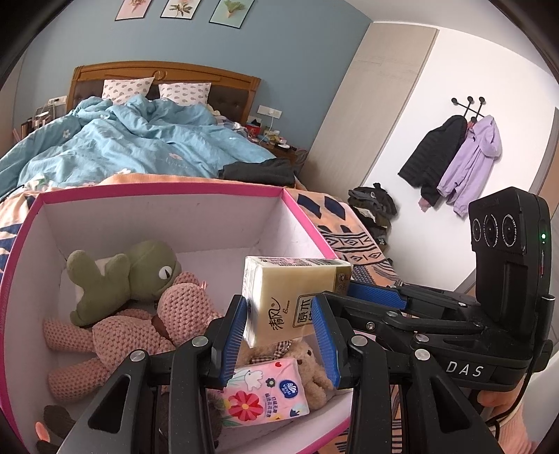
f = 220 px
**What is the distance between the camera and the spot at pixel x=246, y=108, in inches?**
64.3 in

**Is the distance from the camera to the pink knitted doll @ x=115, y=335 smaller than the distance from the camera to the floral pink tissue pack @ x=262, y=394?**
Yes

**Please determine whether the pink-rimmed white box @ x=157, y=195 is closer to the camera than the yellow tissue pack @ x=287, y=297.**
No

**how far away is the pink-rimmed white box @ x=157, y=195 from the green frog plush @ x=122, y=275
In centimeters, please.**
8.5 cm

